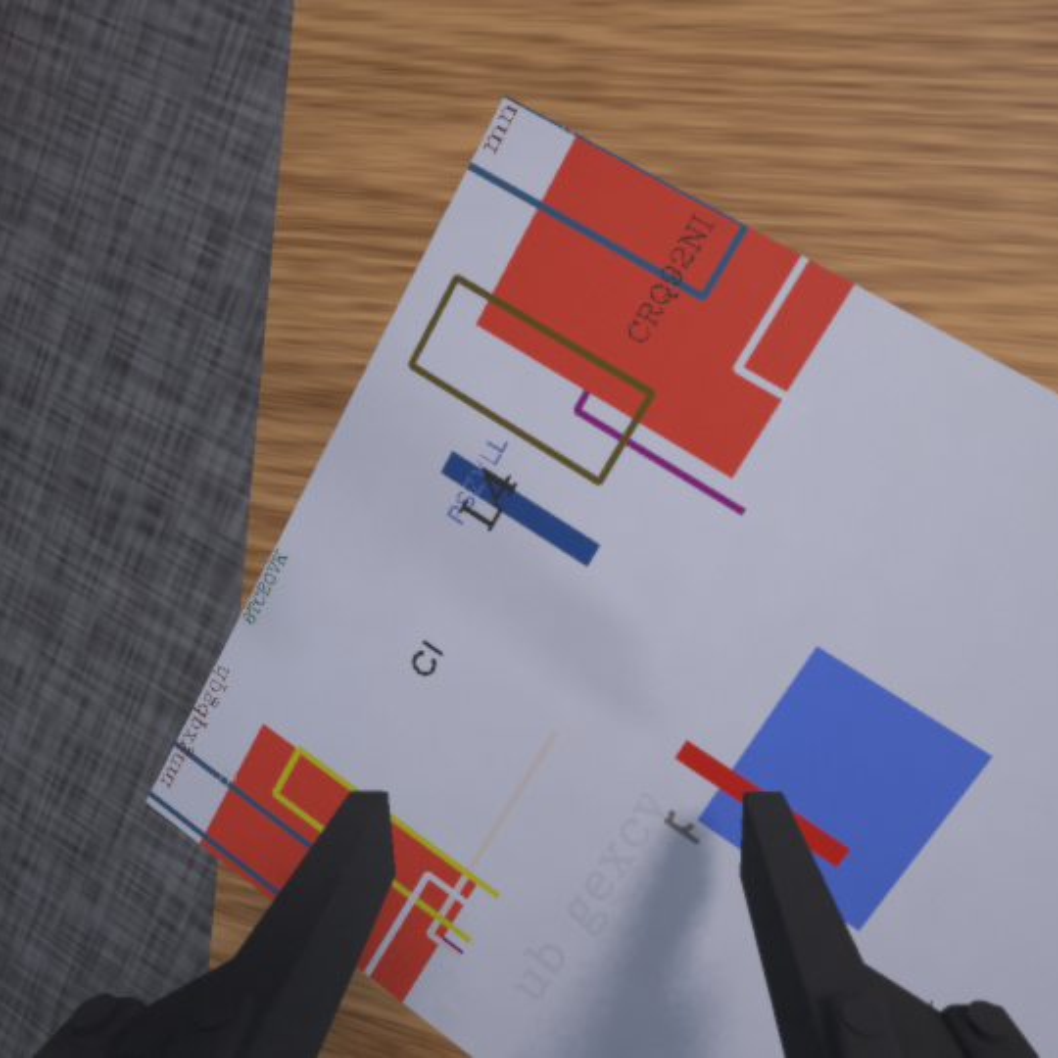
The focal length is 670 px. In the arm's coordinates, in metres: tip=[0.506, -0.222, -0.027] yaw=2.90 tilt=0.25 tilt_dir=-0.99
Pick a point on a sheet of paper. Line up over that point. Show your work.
Sheet of paper: pixel (761, 594)
Spot straight below the gripper: (599, 766)
Offset right in the image ≈ 0.038 m
Offset up in the image ≈ 0.042 m
Image right, in the arm's axes = (cos(yaw), sin(yaw)) = (cos(2.90), sin(2.90)) = (-0.971, 0.239)
Image up, in the arm's axes = (-sin(yaw), cos(yaw)) = (-0.239, -0.971)
Move = offset right × image right + offset up × image up = 0.038 × (-0.971, 0.239) + 0.042 × (-0.239, -0.971) = (-0.047, -0.032) m
New position = tip + move = (0.506, -0.222) + (-0.047, -0.032) = (0.459, -0.254) m
Length of the move = √((-0.047)² + (-0.032)²) = 0.057 m
Lined up before the move (within 0.02 m)? 0.057 ≥ 0.02, so no
